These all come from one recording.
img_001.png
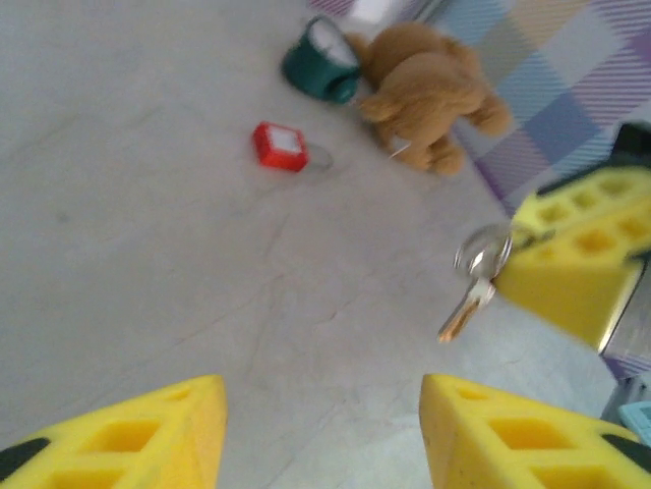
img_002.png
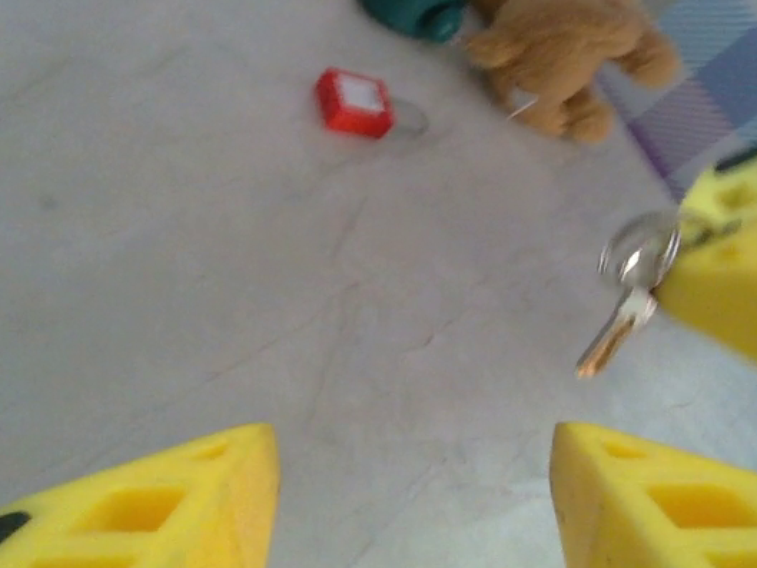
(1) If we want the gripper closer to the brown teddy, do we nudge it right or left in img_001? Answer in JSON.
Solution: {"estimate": "right"}
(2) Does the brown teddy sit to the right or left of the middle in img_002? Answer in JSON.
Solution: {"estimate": "right"}
